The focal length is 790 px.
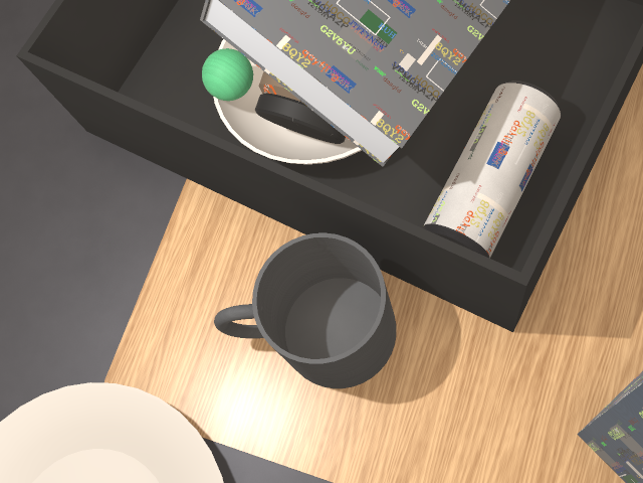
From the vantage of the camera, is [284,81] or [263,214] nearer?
[284,81]

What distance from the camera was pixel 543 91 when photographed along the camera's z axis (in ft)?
1.90

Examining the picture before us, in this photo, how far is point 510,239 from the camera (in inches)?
23.56

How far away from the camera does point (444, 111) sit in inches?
25.33

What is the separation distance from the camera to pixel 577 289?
1.906ft

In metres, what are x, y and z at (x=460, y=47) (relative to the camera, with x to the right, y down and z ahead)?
(0.092, -0.127, 0.522)

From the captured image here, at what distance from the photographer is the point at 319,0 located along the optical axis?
0.50 metres

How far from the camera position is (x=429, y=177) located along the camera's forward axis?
24.65 inches

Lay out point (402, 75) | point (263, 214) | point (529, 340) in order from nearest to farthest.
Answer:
point (402, 75) → point (529, 340) → point (263, 214)

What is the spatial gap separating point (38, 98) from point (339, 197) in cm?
35.7

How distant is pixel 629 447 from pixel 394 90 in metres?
0.25

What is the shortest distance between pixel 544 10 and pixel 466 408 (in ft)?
1.10

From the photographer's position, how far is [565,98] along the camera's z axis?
0.63 meters

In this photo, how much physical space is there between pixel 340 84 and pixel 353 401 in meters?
0.23

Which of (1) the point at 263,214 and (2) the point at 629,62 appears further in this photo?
(1) the point at 263,214

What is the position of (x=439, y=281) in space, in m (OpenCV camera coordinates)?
(0.082, 0.028, 0.554)

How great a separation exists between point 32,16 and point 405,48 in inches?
16.43

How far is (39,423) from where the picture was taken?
0.60 meters

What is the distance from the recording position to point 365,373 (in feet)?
1.84

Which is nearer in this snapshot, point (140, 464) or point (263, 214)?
point (140, 464)

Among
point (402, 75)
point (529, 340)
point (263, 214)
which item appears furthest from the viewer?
point (263, 214)

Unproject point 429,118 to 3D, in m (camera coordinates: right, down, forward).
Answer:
(0.088, -0.100, 0.644)

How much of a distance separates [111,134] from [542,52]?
0.36 metres
